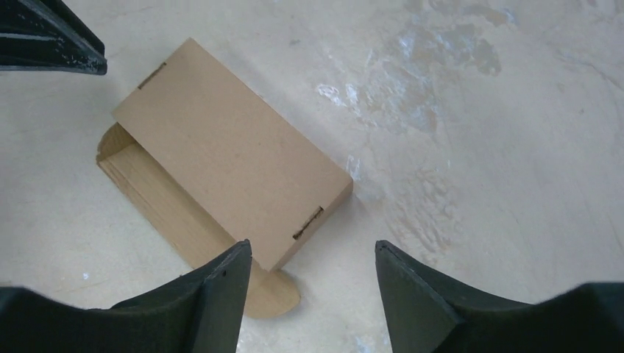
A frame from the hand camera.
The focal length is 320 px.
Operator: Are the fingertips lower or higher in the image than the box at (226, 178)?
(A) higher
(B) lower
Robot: (B)
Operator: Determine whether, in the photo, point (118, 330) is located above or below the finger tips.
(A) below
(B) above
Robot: (A)
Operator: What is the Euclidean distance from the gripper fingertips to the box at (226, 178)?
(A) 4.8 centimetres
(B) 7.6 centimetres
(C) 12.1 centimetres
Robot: (C)
